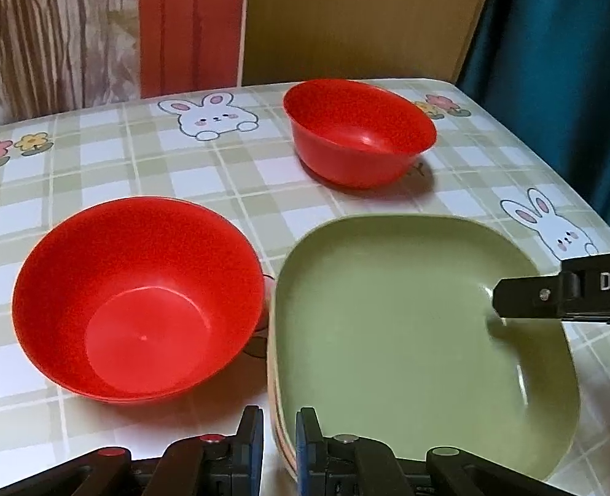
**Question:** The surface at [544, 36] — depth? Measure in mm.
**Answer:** 457 mm.

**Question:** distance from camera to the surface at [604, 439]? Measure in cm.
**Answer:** 22.5 cm.

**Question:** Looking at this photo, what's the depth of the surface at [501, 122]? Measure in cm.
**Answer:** 55.7 cm.

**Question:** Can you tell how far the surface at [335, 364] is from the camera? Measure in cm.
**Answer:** 18.6 cm.

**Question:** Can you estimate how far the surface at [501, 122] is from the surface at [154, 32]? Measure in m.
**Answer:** 0.439 m.

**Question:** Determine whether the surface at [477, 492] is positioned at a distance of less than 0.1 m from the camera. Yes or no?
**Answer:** Yes.

